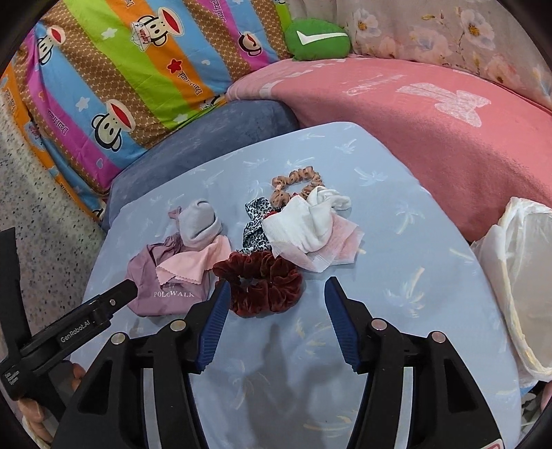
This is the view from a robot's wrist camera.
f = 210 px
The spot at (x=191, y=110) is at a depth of 81.5 centimetres.
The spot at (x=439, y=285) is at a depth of 15.4 centimetres.
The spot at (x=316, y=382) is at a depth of 14.1 centimetres.
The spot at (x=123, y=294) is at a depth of 14.5 centimetres.
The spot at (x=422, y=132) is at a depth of 29.7 centimetres.
